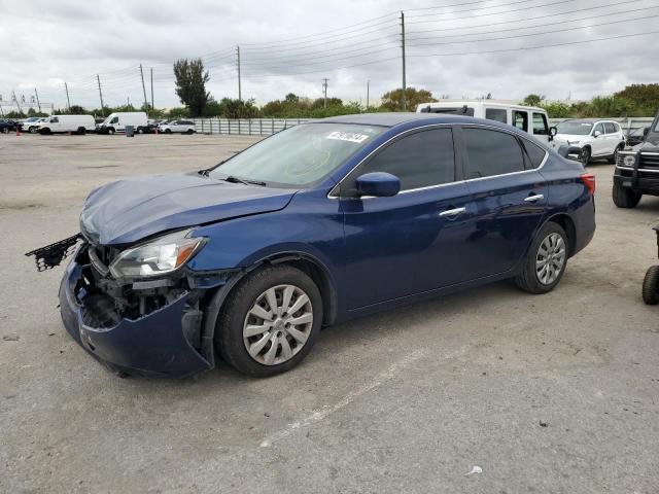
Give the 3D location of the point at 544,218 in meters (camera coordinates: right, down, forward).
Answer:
(1.87, -0.25, 4.98)

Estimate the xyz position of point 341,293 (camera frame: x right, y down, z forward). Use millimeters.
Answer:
(77, 305, 3725)

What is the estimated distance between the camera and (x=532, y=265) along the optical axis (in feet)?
16.5

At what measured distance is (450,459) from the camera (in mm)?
2729

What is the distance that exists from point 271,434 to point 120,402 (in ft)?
3.05

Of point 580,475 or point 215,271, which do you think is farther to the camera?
point 215,271

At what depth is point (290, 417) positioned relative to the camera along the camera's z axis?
10.1 ft

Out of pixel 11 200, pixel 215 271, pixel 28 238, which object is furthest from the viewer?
pixel 11 200

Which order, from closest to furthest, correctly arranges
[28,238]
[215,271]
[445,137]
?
[215,271] < [445,137] < [28,238]

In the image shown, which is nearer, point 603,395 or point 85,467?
point 85,467

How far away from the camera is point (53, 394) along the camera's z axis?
331cm

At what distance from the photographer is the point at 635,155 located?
9.75 m

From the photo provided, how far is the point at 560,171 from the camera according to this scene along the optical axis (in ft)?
17.1

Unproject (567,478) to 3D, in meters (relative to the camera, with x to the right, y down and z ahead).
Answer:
(1.08, 1.05, 2.60)

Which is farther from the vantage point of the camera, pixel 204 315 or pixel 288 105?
pixel 288 105

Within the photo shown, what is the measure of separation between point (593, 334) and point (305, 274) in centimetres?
232

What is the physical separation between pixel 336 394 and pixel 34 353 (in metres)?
2.10

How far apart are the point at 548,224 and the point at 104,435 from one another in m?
3.93

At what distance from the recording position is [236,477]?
8.46ft

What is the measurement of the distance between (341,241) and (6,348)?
2.44m

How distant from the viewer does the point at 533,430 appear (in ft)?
9.78

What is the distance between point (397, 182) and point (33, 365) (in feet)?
8.57

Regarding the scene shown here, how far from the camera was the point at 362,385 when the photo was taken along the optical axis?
3.47m
